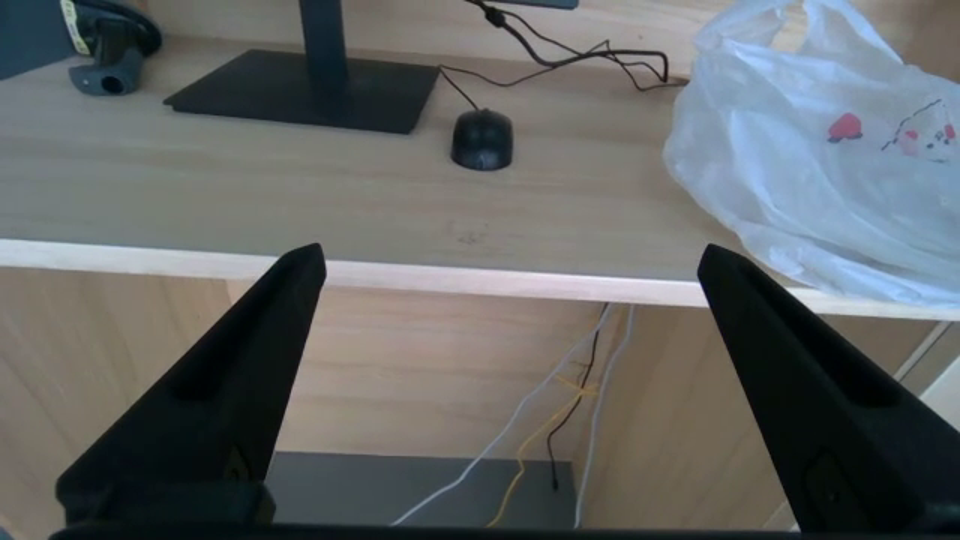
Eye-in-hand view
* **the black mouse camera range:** 38.2 centimeters
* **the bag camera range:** 27.4 centimeters
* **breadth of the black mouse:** 4.7 centimeters
